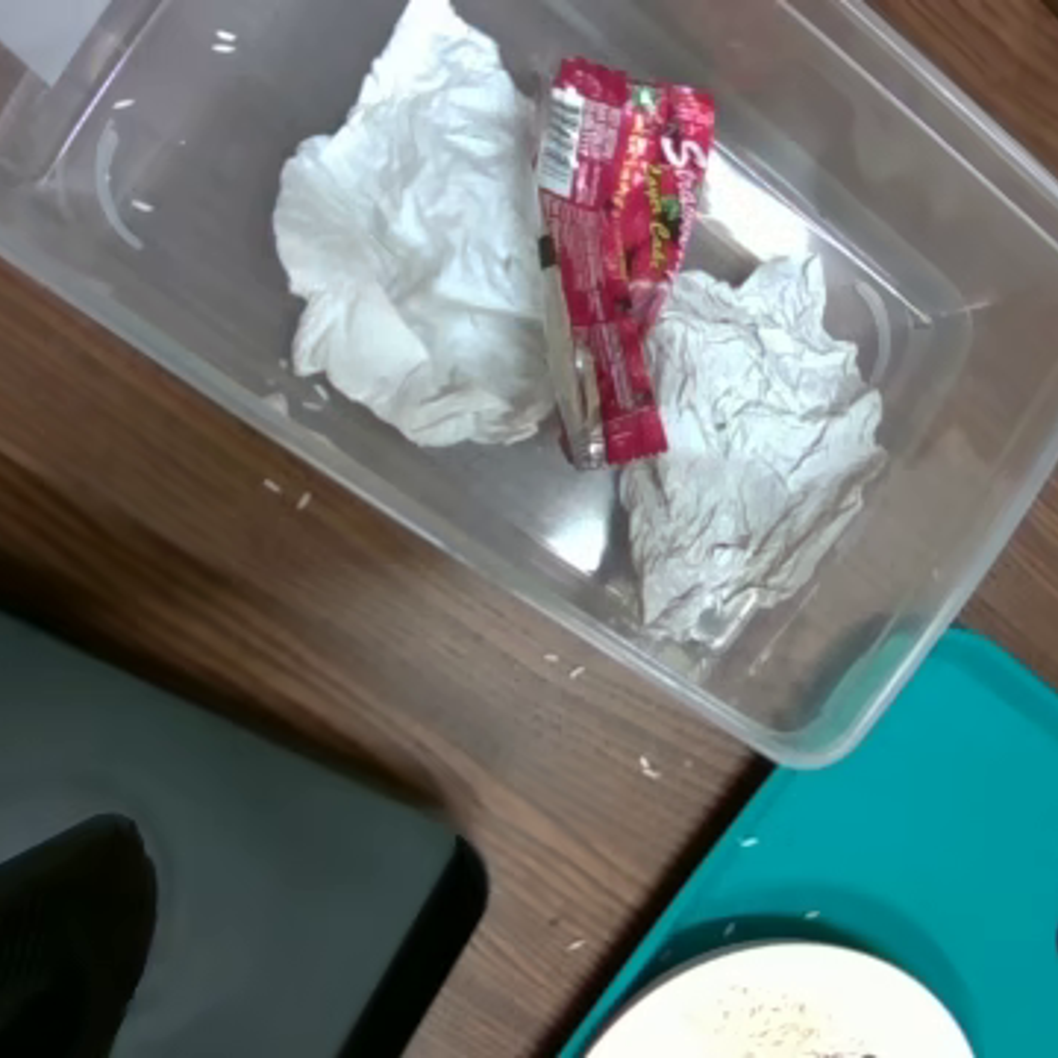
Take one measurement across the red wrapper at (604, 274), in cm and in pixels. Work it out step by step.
Physical span ≈ 13.3 cm
Endpoints: (577, 462), (634, 81)
Span in the image = √((634 - 577)² + (462 - 81)²) = 385 px
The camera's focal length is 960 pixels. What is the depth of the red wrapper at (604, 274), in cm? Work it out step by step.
Depth = focal length × physical span / span in the image = 960 × 13.3 / 385 = 33.2 cm
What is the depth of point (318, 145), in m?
0.316
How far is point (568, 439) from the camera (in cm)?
30.9
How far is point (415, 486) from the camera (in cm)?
34.9
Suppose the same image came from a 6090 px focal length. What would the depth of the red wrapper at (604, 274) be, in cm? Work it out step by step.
Depth = focal length × physical span / span in the image = 6090 × 13.3 / 385 = 210.4 cm
